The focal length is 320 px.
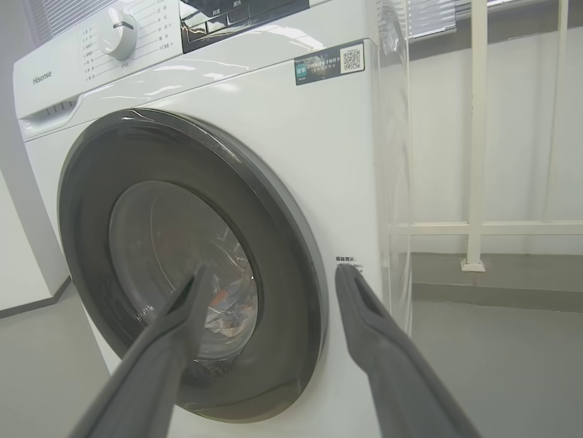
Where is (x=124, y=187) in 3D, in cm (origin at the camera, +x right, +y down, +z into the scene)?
(-23.9, -4.6, 43.3)

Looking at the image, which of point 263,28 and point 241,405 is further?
point 241,405

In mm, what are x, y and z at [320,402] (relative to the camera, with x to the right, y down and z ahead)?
(40, 251, 411)

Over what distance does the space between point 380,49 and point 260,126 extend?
0.13 meters

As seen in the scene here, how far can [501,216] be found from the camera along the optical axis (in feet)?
3.62

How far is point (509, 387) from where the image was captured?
0.71m

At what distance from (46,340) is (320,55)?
4.886 ft

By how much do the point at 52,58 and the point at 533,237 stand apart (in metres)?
1.42

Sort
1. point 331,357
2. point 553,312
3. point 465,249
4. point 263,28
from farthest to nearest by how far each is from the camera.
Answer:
point 465,249
point 553,312
point 331,357
point 263,28

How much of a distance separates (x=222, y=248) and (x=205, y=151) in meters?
0.17

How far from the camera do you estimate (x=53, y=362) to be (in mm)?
1003

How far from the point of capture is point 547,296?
0.96 metres

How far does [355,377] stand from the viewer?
377mm

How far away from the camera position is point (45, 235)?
62.81 inches

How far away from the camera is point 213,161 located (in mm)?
330

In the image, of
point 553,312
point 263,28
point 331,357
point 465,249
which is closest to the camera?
point 263,28

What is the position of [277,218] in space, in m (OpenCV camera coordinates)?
(-0.015, 0.000, 0.317)

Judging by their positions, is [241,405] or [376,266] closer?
[376,266]

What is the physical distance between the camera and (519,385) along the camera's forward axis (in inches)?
28.28

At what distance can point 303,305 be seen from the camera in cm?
33.5

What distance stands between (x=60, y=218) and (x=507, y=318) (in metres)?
1.17

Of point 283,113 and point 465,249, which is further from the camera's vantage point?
point 465,249

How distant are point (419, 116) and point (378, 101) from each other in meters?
0.92
